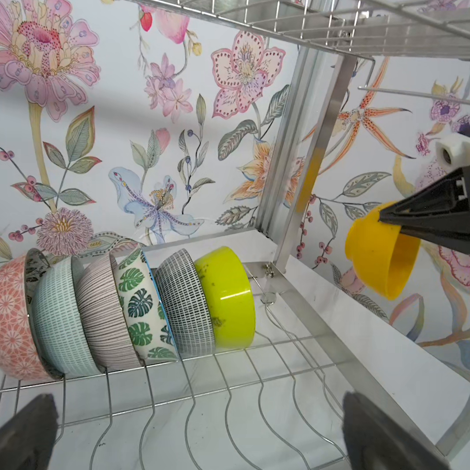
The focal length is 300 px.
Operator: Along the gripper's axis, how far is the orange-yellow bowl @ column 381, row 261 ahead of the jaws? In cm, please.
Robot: About 22.0 cm.
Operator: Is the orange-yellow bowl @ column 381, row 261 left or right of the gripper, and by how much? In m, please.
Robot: Right by 0.202 m.
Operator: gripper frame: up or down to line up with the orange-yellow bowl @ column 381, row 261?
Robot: Down.
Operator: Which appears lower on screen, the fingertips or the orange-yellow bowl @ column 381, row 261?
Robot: The fingertips.
